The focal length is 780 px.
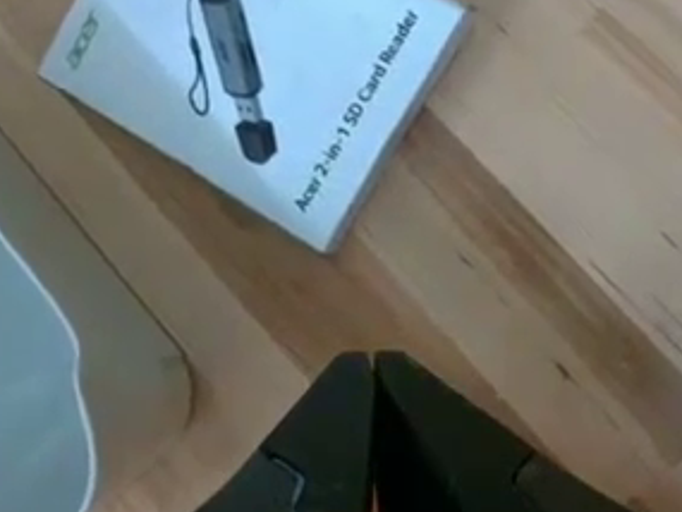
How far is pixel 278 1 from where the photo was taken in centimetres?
24.1

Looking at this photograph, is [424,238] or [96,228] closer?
[424,238]

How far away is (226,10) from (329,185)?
6.5 cm

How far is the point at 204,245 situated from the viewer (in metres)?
0.266

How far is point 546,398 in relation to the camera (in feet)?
0.794

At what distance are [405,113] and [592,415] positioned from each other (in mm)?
108

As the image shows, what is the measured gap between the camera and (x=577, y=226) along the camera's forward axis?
0.239m

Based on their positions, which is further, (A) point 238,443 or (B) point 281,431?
(A) point 238,443

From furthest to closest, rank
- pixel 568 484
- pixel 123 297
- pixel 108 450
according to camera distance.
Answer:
pixel 123 297
pixel 108 450
pixel 568 484

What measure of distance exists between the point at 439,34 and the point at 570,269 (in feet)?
0.267

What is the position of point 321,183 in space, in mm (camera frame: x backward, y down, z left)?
(-240, -23, 6)

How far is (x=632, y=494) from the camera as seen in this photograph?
0.237m

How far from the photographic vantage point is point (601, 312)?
0.238 m

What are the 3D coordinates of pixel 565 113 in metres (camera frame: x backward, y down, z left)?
(-0.239, -0.044, -0.069)

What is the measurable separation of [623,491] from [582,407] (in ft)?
0.092

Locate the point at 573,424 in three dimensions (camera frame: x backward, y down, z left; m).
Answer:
(-0.240, 0.052, -0.071)

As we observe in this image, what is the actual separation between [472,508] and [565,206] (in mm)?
188

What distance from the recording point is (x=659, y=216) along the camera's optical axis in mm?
234

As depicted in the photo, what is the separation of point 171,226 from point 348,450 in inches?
8.08

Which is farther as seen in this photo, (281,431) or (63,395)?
(63,395)

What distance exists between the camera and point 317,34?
9.41 inches

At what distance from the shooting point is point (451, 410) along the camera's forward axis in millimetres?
86

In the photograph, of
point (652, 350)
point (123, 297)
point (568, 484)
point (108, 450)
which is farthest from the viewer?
point (123, 297)
